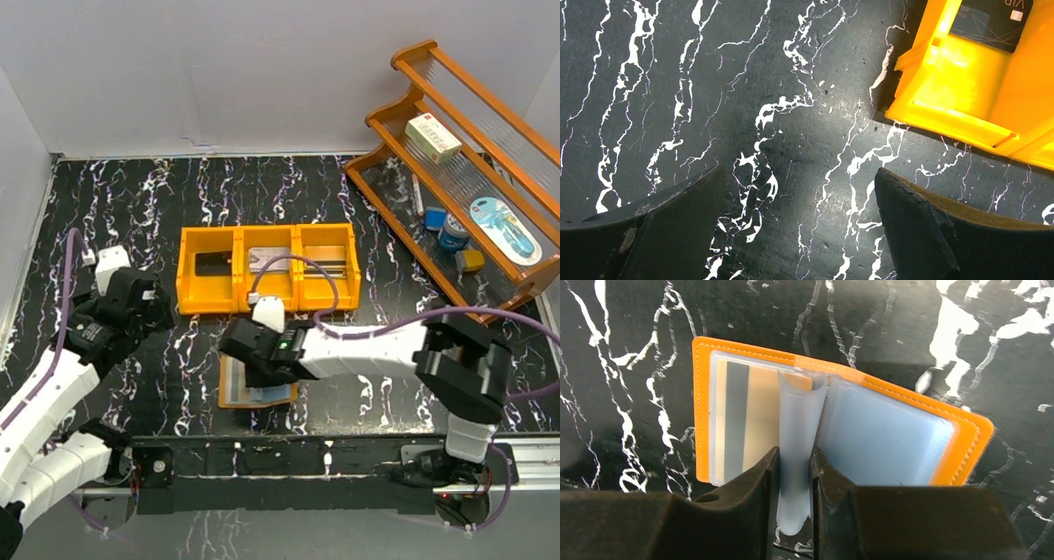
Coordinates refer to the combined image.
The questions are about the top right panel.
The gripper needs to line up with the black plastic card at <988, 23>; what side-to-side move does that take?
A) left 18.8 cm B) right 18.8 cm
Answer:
B)
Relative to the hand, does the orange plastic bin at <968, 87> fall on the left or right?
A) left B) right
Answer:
B)
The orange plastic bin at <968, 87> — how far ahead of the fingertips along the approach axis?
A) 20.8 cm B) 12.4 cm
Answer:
B)
